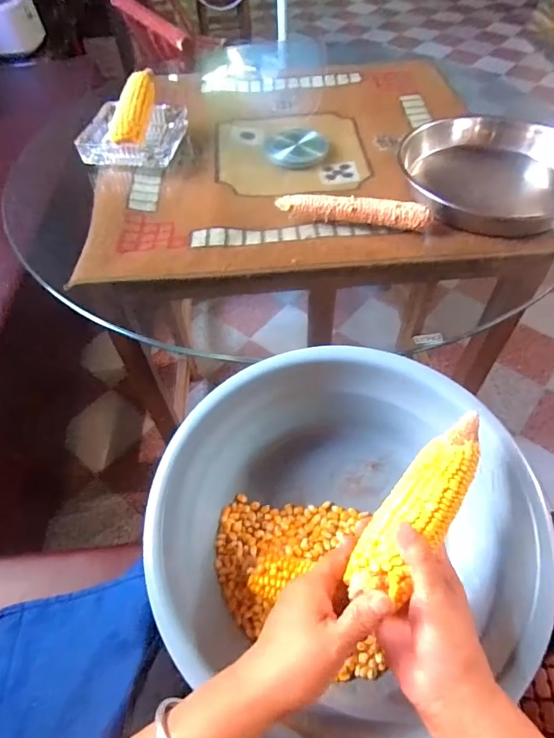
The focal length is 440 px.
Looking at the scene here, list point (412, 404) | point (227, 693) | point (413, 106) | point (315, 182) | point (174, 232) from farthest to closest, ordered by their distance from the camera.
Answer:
point (413, 106) > point (315, 182) > point (174, 232) > point (412, 404) > point (227, 693)

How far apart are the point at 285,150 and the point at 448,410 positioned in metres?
0.55

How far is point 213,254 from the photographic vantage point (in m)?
0.61

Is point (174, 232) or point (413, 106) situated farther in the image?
point (413, 106)

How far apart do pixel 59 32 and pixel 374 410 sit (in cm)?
217.1

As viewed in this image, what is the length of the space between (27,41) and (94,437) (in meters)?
1.30

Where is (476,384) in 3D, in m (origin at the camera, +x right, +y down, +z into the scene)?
(0.369, 0.029, 0.814)

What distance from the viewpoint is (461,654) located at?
0.28 m

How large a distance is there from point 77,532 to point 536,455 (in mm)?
1097

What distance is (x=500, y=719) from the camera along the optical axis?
27.6 cm

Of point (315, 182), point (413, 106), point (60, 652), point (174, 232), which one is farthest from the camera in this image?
point (413, 106)

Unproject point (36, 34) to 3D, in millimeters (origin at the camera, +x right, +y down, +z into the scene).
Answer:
(-776, -1080, 1475)

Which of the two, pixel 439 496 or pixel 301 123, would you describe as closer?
pixel 439 496

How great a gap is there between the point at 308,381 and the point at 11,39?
1.61 m

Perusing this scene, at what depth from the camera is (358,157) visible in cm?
77.2

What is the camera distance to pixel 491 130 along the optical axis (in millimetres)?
683

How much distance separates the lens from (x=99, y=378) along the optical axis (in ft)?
3.73

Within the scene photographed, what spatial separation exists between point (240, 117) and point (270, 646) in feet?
2.84

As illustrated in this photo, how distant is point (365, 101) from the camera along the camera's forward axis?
2.858ft

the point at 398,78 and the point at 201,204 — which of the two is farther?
the point at 398,78

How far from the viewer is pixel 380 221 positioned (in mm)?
613

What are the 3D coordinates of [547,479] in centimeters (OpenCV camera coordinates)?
(62.7, 25.7, 101.4)

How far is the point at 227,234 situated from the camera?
63.7 cm
